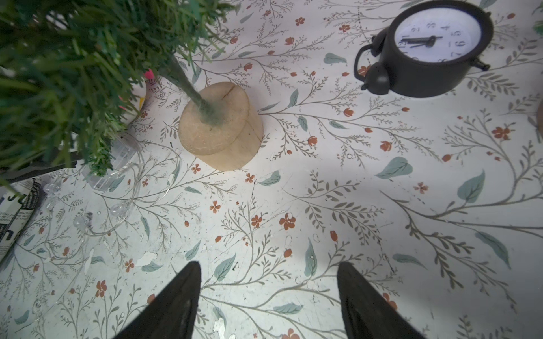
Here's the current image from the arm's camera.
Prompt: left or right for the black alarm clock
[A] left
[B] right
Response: [B] right

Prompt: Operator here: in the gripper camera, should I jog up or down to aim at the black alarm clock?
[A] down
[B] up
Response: [B] up

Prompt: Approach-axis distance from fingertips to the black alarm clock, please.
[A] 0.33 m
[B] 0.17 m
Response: [B] 0.17 m

